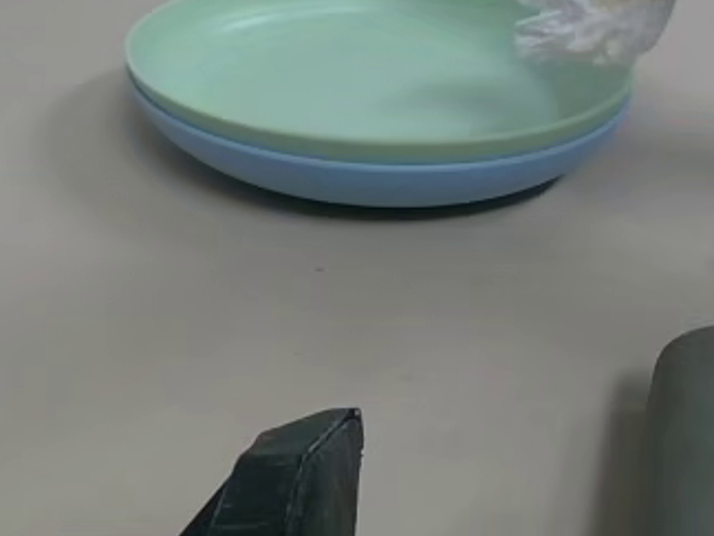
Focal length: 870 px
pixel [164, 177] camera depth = 11.7 inches
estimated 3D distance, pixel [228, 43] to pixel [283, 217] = 5.1 inches
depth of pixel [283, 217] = 11.0 inches
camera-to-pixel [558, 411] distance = 8.2 inches
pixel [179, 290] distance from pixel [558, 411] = 4.3 inches
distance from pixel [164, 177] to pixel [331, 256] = 2.8 inches
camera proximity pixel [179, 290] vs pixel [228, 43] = pixel [179, 290]
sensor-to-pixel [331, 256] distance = 10.3 inches
